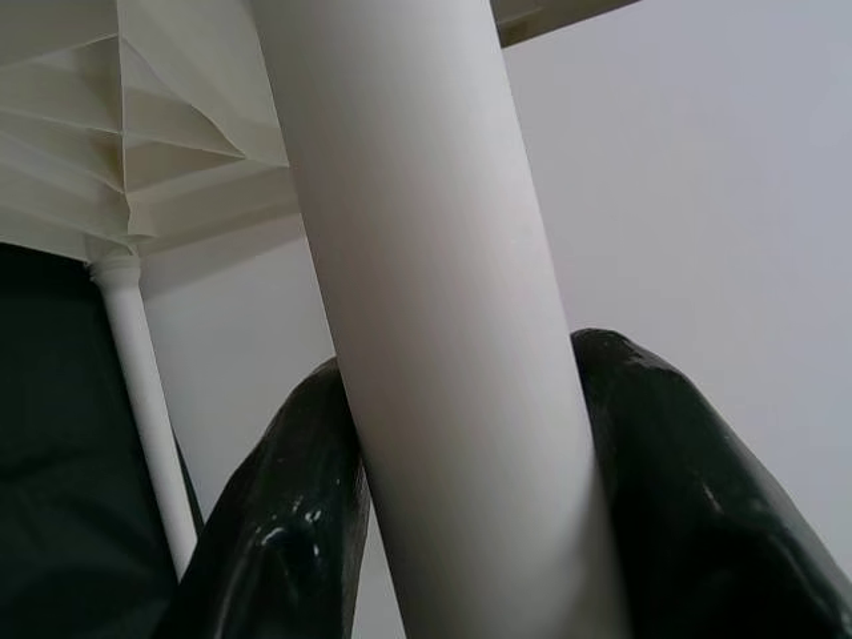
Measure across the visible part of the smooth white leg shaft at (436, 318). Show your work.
Physical span: about 3.0 cm
Endpoints: (335, 343), (555, 290)
Span in pixels = sqrt((555 - 335)^2 + (343 - 290)^2) = 226 px
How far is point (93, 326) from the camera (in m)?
0.58
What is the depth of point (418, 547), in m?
0.07
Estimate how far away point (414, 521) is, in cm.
6.7
